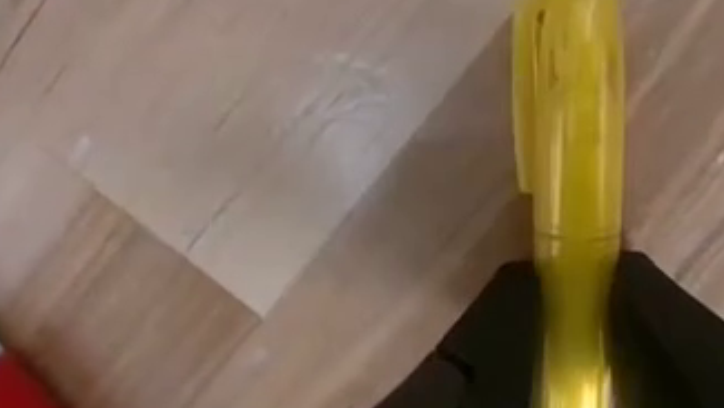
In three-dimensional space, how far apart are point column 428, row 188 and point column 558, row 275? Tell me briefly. About 2 cm apart.
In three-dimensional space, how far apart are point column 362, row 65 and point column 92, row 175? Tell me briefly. About 4 cm apart.
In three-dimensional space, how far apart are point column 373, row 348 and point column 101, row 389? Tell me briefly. About 4 cm apart.
